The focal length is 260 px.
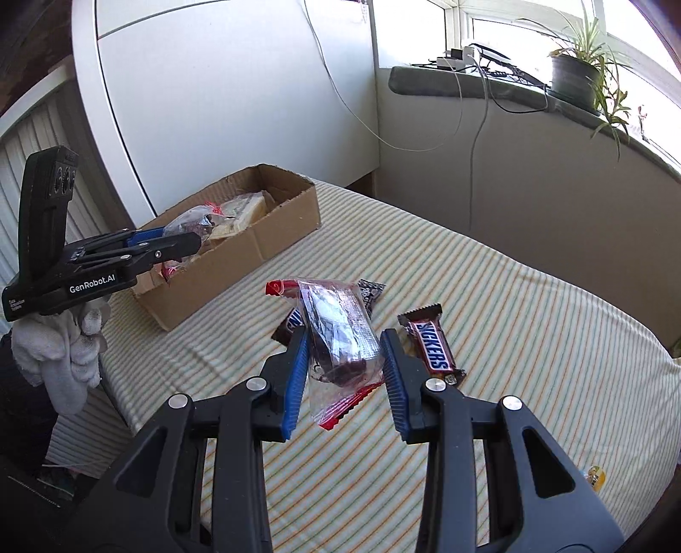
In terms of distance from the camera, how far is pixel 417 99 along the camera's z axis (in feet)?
1.757

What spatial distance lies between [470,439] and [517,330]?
215 mm

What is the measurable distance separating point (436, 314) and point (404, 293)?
0.047 meters

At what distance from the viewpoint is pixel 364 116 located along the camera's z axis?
614mm

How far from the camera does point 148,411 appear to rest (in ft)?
0.584

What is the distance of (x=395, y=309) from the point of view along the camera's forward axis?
9.87 inches

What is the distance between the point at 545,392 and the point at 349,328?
19.8cm

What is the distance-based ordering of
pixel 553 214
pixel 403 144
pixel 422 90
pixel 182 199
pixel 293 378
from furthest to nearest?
pixel 403 144, pixel 422 90, pixel 553 214, pixel 182 199, pixel 293 378

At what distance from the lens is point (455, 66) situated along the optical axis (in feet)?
1.549

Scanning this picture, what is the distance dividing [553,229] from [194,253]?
0.685 meters

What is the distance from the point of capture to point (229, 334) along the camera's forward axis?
0.242 meters

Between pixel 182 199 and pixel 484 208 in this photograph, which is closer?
pixel 182 199

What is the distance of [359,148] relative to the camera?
0.661 m

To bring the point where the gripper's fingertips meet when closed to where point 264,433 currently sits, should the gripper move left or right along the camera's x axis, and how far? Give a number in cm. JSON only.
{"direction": "left", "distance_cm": 2.4}

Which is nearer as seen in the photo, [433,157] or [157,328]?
[157,328]

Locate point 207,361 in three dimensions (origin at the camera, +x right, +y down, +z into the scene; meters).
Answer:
(-0.131, 0.090, 0.219)

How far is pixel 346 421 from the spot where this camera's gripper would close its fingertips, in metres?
0.095

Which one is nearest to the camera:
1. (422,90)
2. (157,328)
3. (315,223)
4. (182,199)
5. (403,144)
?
(157,328)

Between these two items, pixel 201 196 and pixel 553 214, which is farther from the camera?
pixel 553 214

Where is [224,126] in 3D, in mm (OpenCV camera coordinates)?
(-202, -246, 371)

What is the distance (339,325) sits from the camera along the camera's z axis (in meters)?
0.125

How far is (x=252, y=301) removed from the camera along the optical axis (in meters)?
0.272

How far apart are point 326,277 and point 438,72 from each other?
0.552 m

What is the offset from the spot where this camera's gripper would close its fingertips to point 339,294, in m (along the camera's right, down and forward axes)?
(-0.002, -0.023, 0.011)

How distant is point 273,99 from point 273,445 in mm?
529

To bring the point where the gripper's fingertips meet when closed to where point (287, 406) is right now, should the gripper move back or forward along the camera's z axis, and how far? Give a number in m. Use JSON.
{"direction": "back", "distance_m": 0.059}

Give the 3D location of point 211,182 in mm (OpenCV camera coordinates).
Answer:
(-231, -153, 406)
